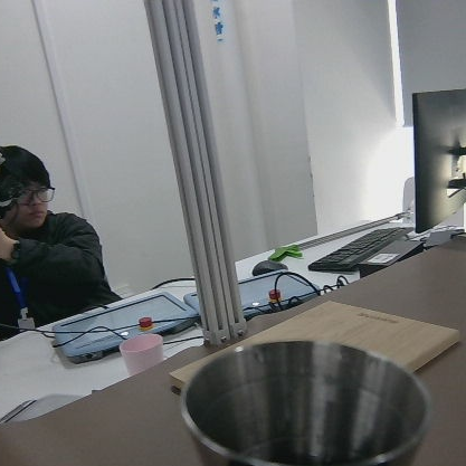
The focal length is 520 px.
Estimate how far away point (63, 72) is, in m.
2.562
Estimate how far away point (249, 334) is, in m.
0.821
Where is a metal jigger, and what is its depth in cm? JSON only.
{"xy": [308, 429], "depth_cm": 11.8}
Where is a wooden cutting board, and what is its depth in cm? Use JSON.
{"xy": [407, 341], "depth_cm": 70.8}
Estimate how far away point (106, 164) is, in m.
2.757
